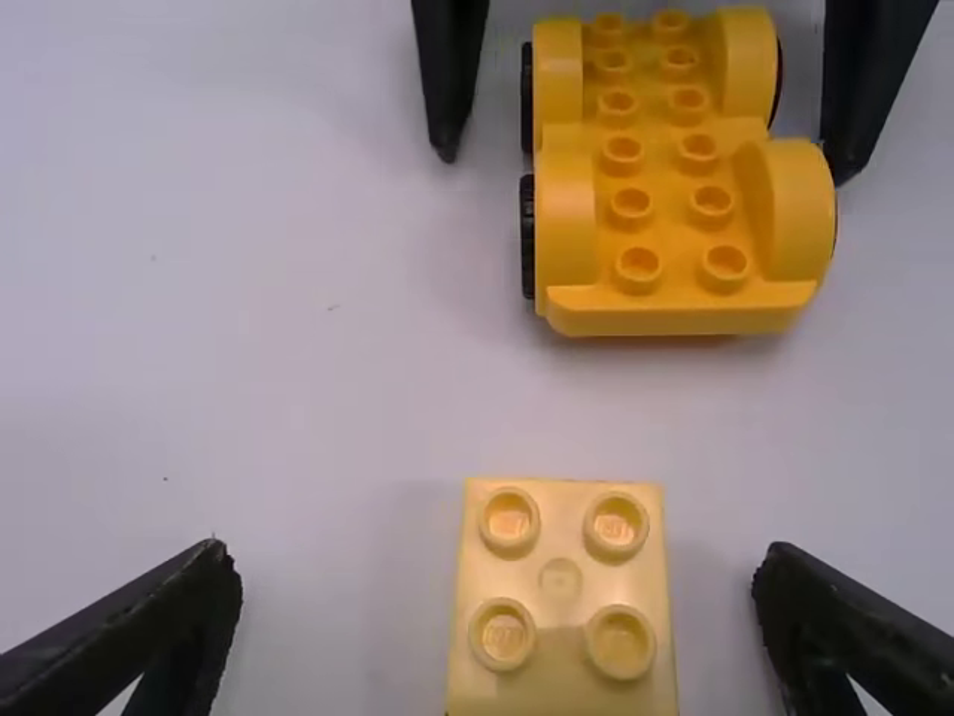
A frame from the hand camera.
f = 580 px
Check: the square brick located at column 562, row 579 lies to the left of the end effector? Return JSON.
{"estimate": false}
